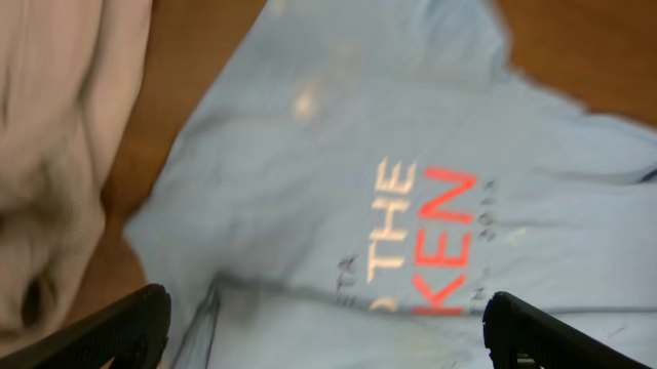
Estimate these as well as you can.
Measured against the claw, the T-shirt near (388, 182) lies right.
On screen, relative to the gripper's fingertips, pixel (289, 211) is higher.
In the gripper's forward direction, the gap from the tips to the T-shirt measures 7.0 inches.
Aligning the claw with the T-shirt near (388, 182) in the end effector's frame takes 1.9 inches to the right and 1.8 inches down.
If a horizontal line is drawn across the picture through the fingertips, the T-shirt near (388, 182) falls above it.
